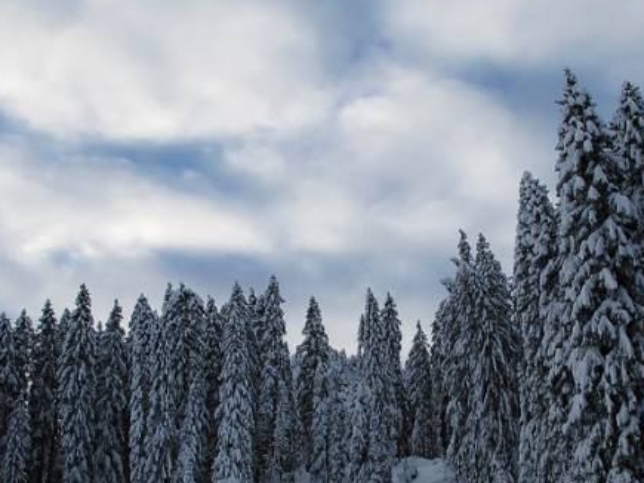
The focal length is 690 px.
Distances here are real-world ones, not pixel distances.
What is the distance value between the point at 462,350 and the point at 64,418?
30.1 metres

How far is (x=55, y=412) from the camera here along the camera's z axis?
55443mm

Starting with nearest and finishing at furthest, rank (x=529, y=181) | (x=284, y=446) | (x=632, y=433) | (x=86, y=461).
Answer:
(x=632, y=433) < (x=529, y=181) < (x=86, y=461) < (x=284, y=446)

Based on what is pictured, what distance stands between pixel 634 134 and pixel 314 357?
5062 centimetres

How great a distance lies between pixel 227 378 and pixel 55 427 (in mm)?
15481

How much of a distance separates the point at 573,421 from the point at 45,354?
159ft

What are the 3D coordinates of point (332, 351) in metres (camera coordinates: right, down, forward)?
(1.27, 12.61, 78.38)

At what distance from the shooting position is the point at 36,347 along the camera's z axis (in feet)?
195

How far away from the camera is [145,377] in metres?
56.0

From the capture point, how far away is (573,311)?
22752mm

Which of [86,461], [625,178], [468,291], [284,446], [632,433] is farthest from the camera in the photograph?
[284,446]

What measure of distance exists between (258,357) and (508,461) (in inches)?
1049

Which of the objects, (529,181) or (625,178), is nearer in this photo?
(625,178)

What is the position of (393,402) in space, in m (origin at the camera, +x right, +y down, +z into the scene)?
(6.58, 14.82, 62.53)

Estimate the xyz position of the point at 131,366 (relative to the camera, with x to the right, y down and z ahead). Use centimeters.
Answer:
(-1660, 1113, 6233)

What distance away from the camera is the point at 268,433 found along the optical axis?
199 ft

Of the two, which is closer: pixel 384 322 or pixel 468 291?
pixel 468 291

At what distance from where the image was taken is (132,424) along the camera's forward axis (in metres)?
54.7

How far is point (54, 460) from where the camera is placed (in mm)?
57213

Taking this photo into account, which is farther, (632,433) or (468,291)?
(468,291)

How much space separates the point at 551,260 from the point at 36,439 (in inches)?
1790

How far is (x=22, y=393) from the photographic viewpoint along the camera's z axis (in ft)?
184

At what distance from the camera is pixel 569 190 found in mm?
24037
